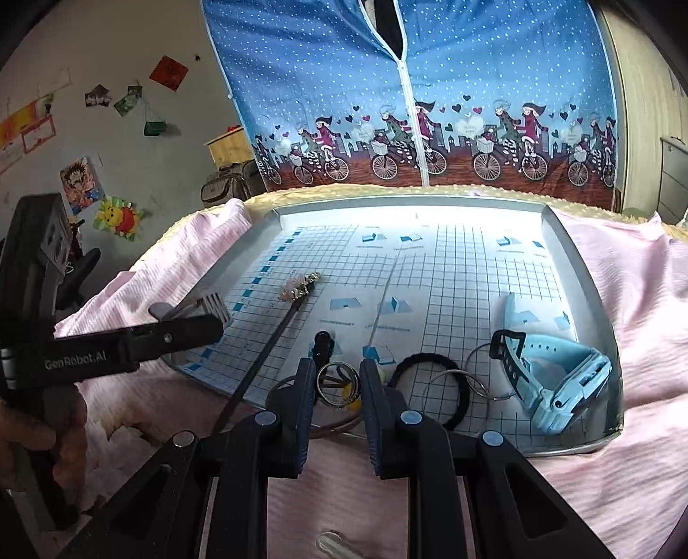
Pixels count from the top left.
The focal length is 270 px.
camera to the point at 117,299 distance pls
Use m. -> 0.259 m
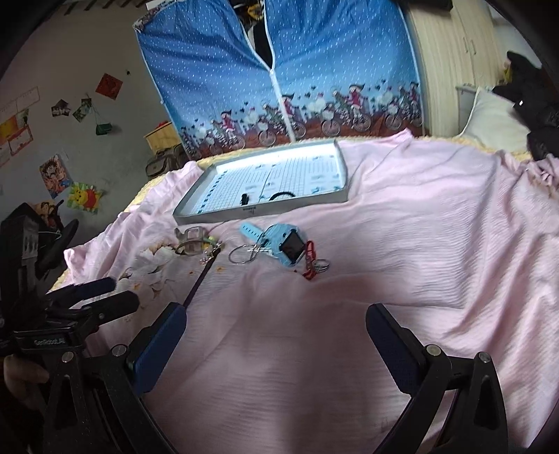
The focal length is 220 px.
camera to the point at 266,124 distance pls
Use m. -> 1.070 m
